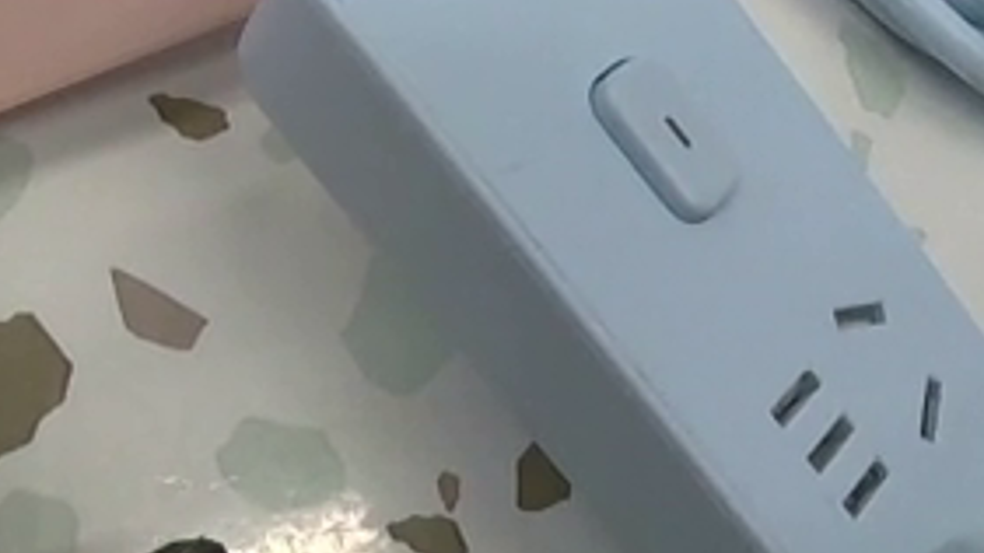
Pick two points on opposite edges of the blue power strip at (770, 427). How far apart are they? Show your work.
Actual size ~ 4.7 cm
Edges: (628, 542), (944, 287)
Size in pixels = sqrt((944 - 628)**2 + (542 - 287)**2) = 406 px
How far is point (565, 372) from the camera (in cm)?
13.8
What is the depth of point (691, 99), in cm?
14.3
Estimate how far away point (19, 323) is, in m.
0.166
